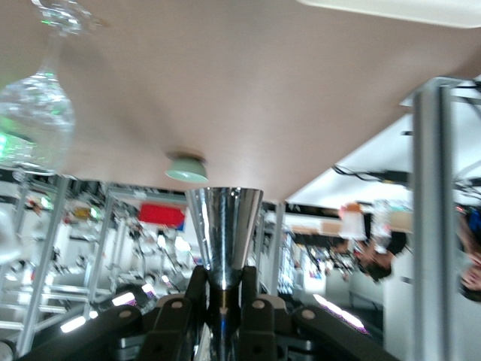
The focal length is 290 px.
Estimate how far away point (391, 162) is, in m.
0.809
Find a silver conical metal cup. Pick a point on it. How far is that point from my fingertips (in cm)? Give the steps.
Where the fingertips would meet: pixel (224, 293), depth ≈ 16.4 cm
Silver conical metal cup: pixel (224, 212), depth ≈ 14.4 cm
Ahead = object depth - fingertip depth = 14.4 - 16.4 = -2.0 cm
Right of the fingertips ≈ 0.1 cm
Down from the fingertips ≈ -4.8 cm
Straight-line distance = √(ahead² + right² + down²) = √((-2.0)² + 0.1² + (-4.8)²) = 5.2 cm
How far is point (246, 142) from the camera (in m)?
0.728
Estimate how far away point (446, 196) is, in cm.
37.3
